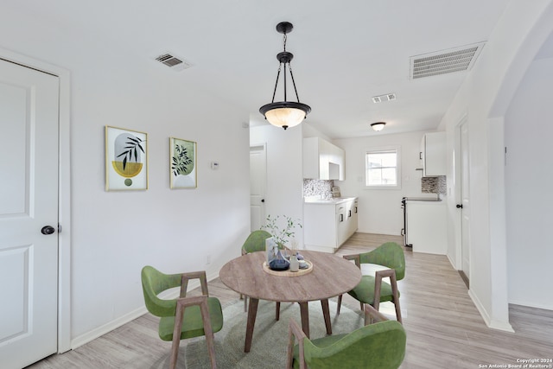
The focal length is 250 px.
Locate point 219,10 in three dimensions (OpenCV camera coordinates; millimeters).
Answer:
(-412, -1246, 1811)

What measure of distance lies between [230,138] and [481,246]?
3263mm

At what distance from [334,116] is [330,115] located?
0.34 feet

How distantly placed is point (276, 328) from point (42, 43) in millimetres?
2915

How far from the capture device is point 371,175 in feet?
21.4

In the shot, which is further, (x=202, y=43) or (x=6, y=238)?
(x=202, y=43)

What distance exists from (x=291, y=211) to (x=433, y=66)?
307 cm

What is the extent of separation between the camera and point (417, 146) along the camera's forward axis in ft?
19.7

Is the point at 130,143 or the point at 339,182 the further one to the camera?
the point at 339,182

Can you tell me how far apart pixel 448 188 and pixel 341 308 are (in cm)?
293

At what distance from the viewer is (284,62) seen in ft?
7.20

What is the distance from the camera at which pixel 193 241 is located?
3109mm

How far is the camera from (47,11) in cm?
180

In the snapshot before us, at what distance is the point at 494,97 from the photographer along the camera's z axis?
2.02 meters

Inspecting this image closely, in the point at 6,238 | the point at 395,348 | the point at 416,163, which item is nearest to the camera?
the point at 395,348

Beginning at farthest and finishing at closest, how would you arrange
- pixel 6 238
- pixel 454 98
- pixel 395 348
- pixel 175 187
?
pixel 454 98 > pixel 175 187 > pixel 6 238 > pixel 395 348

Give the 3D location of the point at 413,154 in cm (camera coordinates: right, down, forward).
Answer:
(327, -72, 603)

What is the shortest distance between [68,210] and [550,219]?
4.30 metres

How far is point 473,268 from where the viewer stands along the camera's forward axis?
9.02 ft

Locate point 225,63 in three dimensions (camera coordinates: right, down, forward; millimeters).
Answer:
(-528, -1242, 2590)

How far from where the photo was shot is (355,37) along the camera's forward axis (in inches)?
84.2

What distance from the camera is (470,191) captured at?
2787 mm

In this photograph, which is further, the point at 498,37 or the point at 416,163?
the point at 416,163
